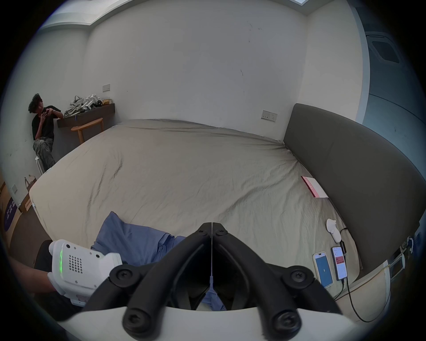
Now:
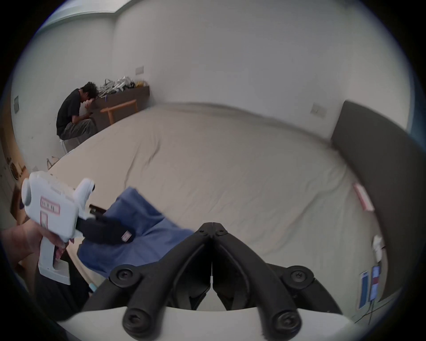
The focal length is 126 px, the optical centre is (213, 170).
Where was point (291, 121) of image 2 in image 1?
[243, 129]
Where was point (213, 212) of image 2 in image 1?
[159, 210]
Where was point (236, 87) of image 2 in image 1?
[191, 102]
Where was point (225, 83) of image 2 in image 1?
[181, 99]
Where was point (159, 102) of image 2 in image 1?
[123, 120]
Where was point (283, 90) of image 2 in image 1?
[234, 101]
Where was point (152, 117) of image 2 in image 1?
[116, 136]
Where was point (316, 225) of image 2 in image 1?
[249, 215]
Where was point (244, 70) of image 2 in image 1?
[198, 86]
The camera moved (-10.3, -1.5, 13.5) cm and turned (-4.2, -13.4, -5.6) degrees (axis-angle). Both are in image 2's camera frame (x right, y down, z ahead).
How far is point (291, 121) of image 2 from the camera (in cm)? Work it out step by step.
Match in image 1: (243, 129)
Lens distortion: too large to triangulate
Depth ≈ 106.8 cm
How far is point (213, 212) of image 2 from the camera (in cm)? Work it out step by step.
Match in image 1: (159, 210)
Lens distortion: too large to triangulate
Depth ≈ 32.3 cm
